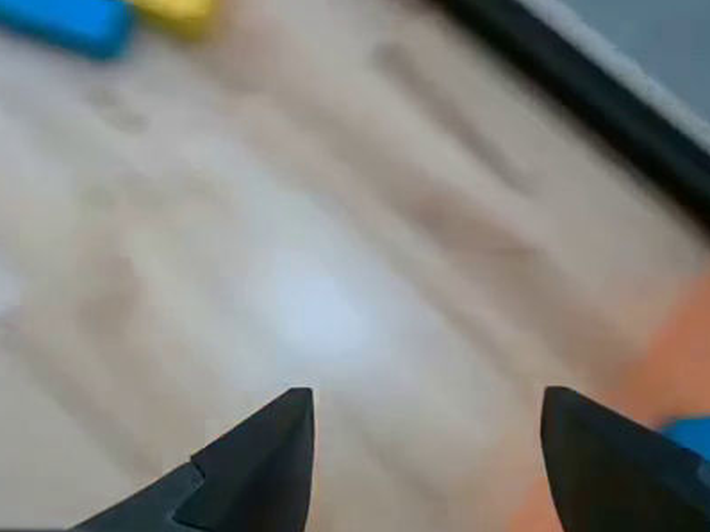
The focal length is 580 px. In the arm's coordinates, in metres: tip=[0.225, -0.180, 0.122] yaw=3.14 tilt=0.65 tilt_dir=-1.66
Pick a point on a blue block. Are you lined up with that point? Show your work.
Blue block: pixel (79, 18)
Spot straight below the gripper: (374, 453)
Gap right in the image ≈ -0.130 m
Gap up in the image ≈ 0.181 m
Image right, in the arm's axes = (cos(yaw), sin(yaw)) = (cos(3.14), sin(3.14)) = (-1.000, 0.002)
Image up, in the arm's axes = (-sin(yaw), cos(yaw)) = (-0.002, -1.000)
Move = gap right · image right + gap up · image up = -0.130 · (-1.000, 0.002) + 0.181 · (-0.002, -1.000) = (0.130, -0.181) m
Goal = tip + move = (0.225, -0.180) + (0.130, -0.181) = (0.355, -0.361) m
Distance to move = √(0.130² + (-0.181)²) = 0.223 m
Lined up (within 0.02 m)? 0.223 ≥ 0.02, so no
